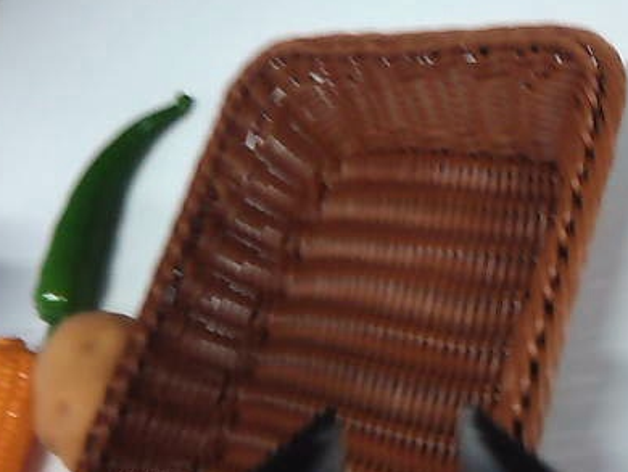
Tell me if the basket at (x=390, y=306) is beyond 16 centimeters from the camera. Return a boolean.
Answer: true
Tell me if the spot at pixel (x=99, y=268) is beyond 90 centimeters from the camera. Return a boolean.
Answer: false
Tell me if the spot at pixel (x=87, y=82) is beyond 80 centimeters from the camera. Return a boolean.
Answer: false
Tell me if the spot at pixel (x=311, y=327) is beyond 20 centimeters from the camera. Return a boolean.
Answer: true
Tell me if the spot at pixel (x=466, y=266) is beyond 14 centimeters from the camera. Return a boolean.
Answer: true
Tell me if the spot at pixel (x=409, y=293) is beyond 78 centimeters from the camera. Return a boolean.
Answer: false
